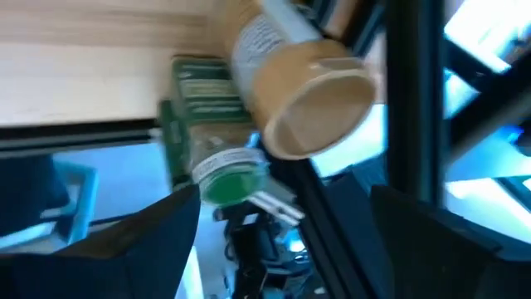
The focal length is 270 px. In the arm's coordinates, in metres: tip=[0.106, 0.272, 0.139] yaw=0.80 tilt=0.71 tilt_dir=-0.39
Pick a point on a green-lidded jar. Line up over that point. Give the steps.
Green-lidded jar: at (221, 158)
Going straight down, the gripper lands at: (257, 107)
Error right in the image ≈ -0.024 m
Error up in the image ≈ -0.027 m
Image right, in the arm's axes = (cos(yaw), sin(yaw)) = (cos(0.80), sin(0.80)) = (0.697, 0.717)
Image up, in the arm's axes = (-sin(yaw), cos(yaw)) = (-0.717, 0.697)
Move = error right × image right + error up × image up = -0.024 × (0.697, 0.717) + (-0.027) × (-0.717, 0.697) = (0.003, -0.036) m
Target = tip + move = (0.106, 0.272) + (0.003, -0.036) = (0.109, 0.236) m
Distance to move = √(0.003² + (-0.036)²) = 0.036 m
Lined up before the move (within 0.02 m)? 0.036 ≥ 0.02, so no
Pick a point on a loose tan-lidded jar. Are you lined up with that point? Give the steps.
Loose tan-lidded jar: at (307, 91)
Going straight down, the gripper lands at: (257, 107)
Error right in the image ≈ 0.019 m
Error up in the image ≈ 0.018 m
Image right, in the arm's axes = (cos(yaw), sin(yaw)) = (cos(0.80), sin(0.80)) = (0.697, 0.717)
Image up, in the arm's axes = (-sin(yaw), cos(yaw)) = (-0.717, 0.697)
Move = error right × image right + error up × image up = 0.019 × (0.697, 0.717) + 0.018 × (-0.717, 0.697) = (0.000, 0.026) m
Target = tip + move = (0.106, 0.272) + (0.000, 0.026) = (0.106, 0.298) m
Distance to move = √(0.000² + 0.026²) = 0.026 m
Lined up (within 0.02 m)? 0.026 ≥ 0.02, so no
